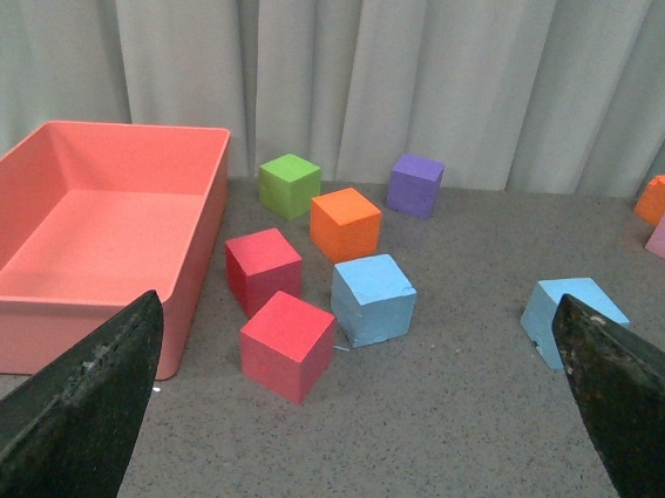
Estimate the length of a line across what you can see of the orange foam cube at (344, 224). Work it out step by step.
Real size ≈ 9.2 cm
Edge pixels: (309, 233), (380, 216)
Size in pixels = √((380 − 309)² + (233 − 216)²) = 73 px
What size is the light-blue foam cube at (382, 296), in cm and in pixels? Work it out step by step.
Real size ≈ 8.8 cm
Edge pixels: (331, 309), (414, 289)
Size in pixels = √((414 − 331)² + (309 − 289)²) = 85 px
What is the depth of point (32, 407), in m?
0.065
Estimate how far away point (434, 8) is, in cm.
60.5
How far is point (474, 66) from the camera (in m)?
0.628
